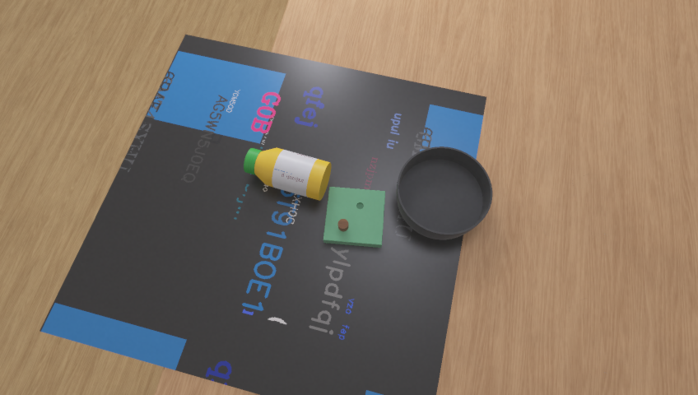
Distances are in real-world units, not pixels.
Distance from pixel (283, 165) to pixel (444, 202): 192 mm
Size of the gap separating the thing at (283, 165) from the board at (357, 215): 5 mm
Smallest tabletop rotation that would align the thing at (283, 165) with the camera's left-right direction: 17 degrees
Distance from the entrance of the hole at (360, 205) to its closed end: 4 mm
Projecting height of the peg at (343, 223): 10 mm
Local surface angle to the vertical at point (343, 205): 90 degrees
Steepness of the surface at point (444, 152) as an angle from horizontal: 86 degrees
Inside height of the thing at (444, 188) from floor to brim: 25 mm
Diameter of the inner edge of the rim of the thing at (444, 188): 103 mm
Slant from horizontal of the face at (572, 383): 0 degrees
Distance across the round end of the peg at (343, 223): 12 mm
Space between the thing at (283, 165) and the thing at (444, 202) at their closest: 80 mm
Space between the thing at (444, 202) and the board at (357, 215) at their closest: 13 mm
